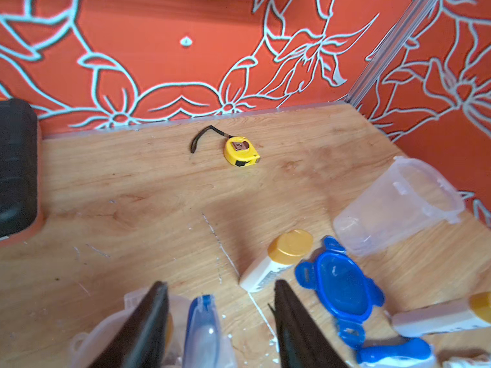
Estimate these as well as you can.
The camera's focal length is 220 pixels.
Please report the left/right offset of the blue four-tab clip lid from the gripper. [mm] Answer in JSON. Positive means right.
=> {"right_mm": 174}
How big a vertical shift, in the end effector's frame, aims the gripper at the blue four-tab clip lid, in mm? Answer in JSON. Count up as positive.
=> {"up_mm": -186}
